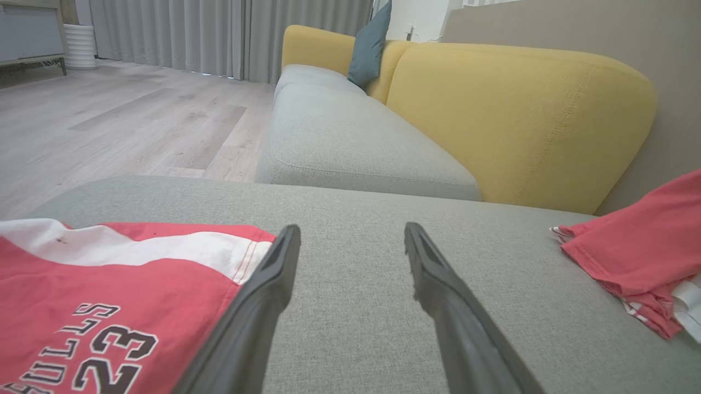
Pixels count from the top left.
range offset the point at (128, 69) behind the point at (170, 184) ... 2229 millimeters
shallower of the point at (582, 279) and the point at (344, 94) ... The point at (582, 279)
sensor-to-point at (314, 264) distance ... 254 millimeters
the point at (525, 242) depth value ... 360 millimeters
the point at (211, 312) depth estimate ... 172 millimeters
